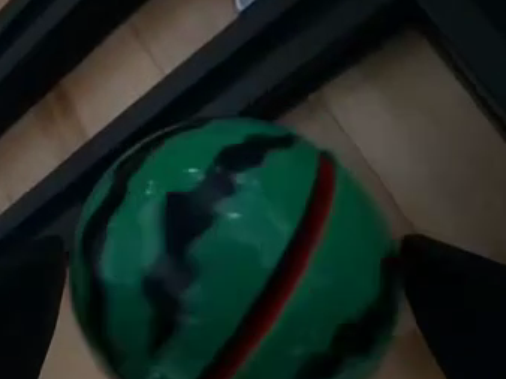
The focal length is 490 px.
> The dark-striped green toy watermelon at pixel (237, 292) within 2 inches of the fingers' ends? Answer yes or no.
yes
